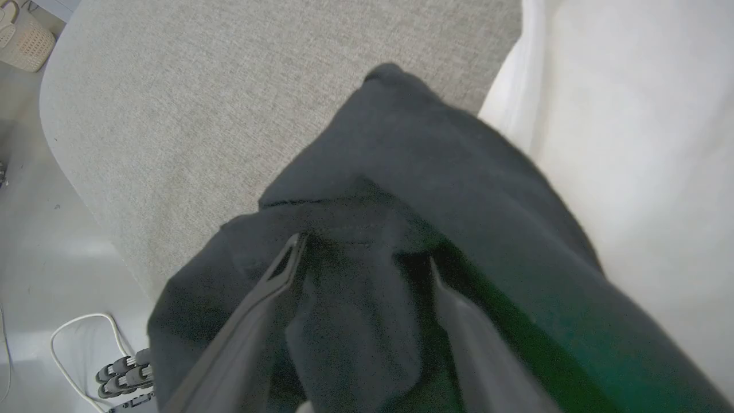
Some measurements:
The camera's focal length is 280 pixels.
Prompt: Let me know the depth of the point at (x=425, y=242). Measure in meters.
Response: 0.087 m

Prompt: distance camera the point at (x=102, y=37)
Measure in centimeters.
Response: 21.6 cm

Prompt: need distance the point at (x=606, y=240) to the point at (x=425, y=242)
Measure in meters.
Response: 0.055 m

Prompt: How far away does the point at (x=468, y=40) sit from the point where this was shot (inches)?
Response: 4.4 in

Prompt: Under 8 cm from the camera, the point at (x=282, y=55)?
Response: no

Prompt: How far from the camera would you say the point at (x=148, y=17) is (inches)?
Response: 7.7 in

